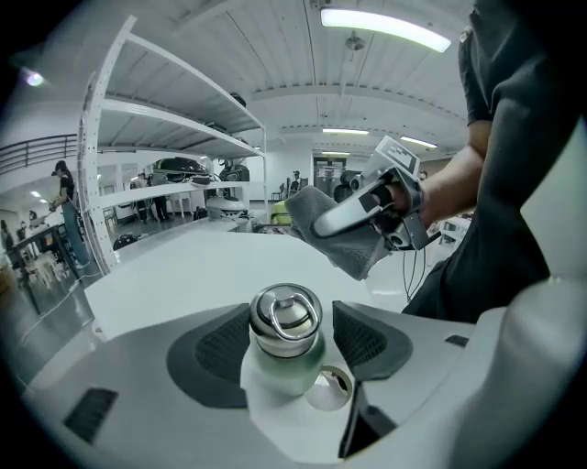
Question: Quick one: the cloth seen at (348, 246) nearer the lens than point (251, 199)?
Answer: yes

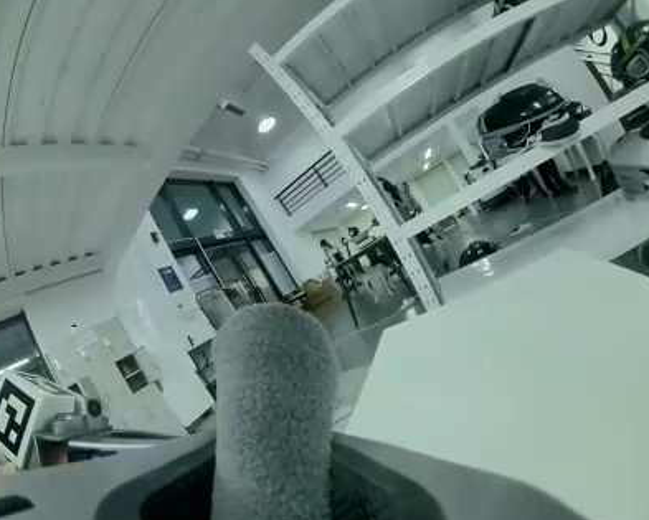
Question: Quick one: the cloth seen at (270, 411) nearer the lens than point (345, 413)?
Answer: yes

